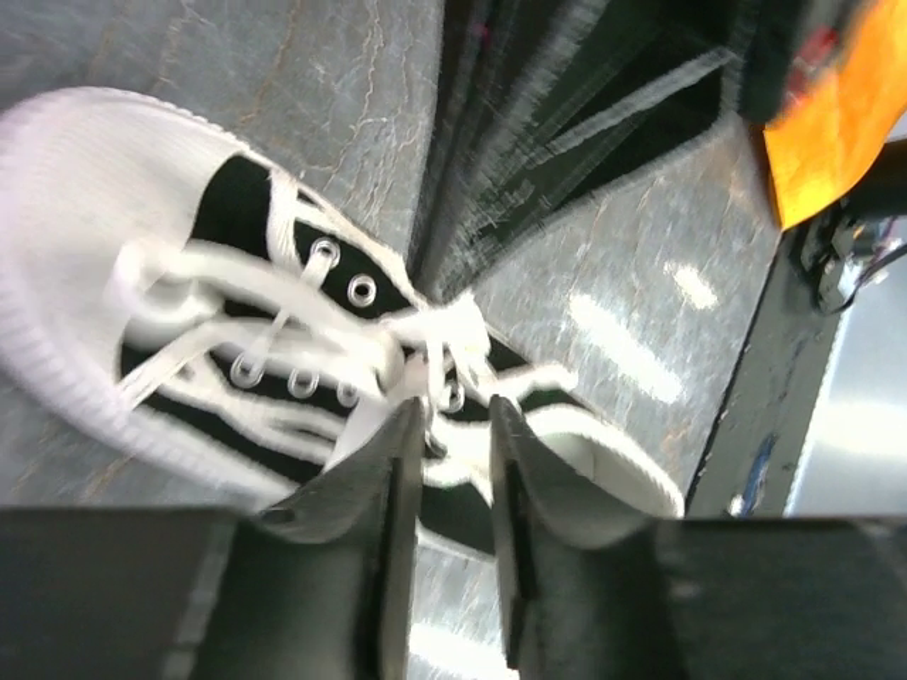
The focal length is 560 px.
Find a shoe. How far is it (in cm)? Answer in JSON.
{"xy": [196, 310], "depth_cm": 14.9}
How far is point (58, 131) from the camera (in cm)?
13.2
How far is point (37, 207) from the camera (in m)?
0.130
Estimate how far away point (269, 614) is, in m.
0.048
